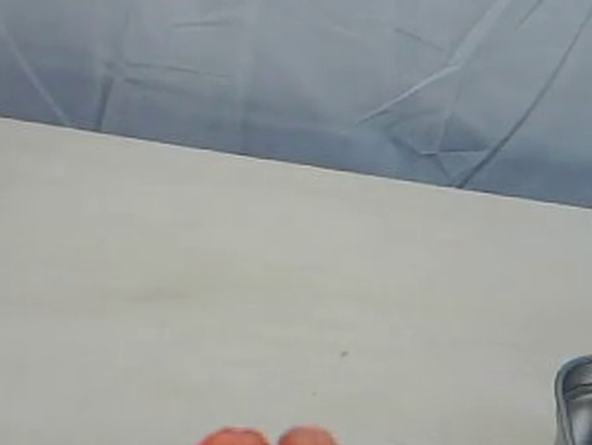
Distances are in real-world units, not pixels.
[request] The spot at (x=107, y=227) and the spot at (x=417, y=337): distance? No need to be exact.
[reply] approx. 191 millimeters
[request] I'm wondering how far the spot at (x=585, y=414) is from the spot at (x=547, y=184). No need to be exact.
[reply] approx. 378 millimeters
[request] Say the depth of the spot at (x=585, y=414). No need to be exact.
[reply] approx. 430 millimeters
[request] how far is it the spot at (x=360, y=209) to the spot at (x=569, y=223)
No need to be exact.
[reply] approx. 154 millimeters
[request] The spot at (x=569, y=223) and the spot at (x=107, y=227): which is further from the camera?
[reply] the spot at (x=569, y=223)
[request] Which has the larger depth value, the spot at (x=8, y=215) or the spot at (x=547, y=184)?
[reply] the spot at (x=547, y=184)
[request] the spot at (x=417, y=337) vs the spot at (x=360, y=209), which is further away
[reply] the spot at (x=360, y=209)
